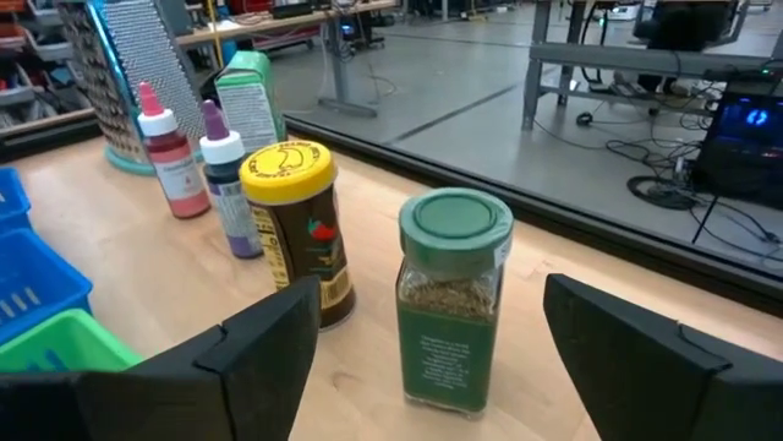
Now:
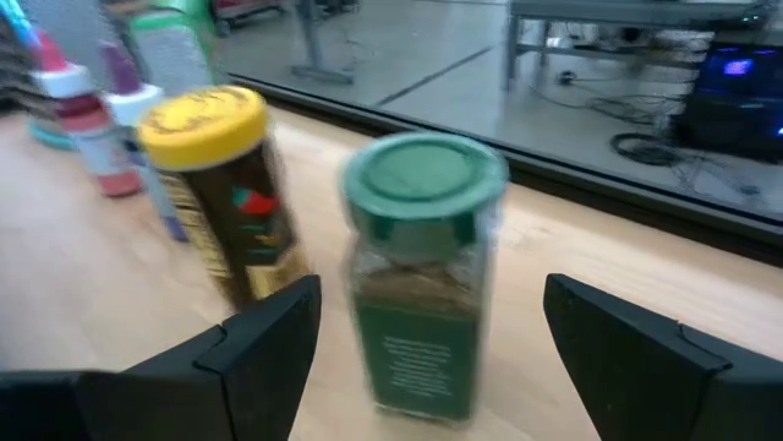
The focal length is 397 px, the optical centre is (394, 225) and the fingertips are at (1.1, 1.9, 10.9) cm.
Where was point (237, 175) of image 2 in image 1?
[310, 209]
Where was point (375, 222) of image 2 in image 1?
[421, 250]
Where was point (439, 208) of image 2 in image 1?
[467, 244]
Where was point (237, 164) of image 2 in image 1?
[311, 201]
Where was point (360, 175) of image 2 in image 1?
[412, 217]
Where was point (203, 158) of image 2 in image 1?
[289, 197]
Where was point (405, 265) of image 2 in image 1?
[441, 282]
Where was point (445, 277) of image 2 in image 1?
[469, 292]
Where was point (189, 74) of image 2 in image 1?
[257, 120]
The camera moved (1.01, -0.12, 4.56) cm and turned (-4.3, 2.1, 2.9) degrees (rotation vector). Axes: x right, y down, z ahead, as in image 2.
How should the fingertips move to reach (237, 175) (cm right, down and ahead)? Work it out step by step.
In image 1: (310, 209)
Lens distortion: small
With the camera's turn undone = (310, 209) rotated by (4.3, -2.1, -2.9) degrees = (293, 183)
Shift in x = 293 - 237 = 56 px
Pixels from centre = 293 - 394 = -101 px
Depth = (focal length * move right - pixels from centre * move ahead) / shift = (397 * 1.01 - (-101) * 4.56) / 56 = (400.97 - (-460.56)) / 56 = 861.53 / 56 = 15.4 cm
Right of the camera = (x - centre x) * depth / focal length = (237 - 394) * 15.4 / 397 = -6.1 cm
Down from the camera = (y - centre y) * depth / focal length = (175 - 225) * 15.4 / 397 = -1.9 cm
Offset = (right, down, depth) - fingertips = (-6.1, -1.9, 15.4) - (1.1, 1.9, 10.9) = (-7.2, -3.8, 4.5) cm
Between the fingers? no
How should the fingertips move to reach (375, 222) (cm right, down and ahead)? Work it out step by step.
In image 1: (421, 250)
Lens distortion: small
With the camera's turn undone = (421, 250) rotated by (4.3, -2.1, -2.9) degrees = (407, 219)
Shift in x = 407 - 375 = 32 px
Pixels from centre = 407 - 394 = 13 px
Depth = (focal length * move right - pixels from centre * move ahead) / shift = (397 * 1.01 - 13 * 4.56) / 32 = (400.97 - 59.28) / 32 = 341.69 / 32 = 10.7 cm
Right of the camera = (x - centre x) * depth / focal length = (375 - 394) * 10.7 / 397 = -0.5 cm
Down from the camera = (y - centre y) * depth / focal length = (222 - 225) * 10.7 / 397 = -0.1 cm
Offset = (right, down, depth) - fingertips = (-0.5, -0.1, 10.7) - (1.1, 1.9, 10.9) = (-1.6, -2.0, -0.2) cm
Between the fingers? no
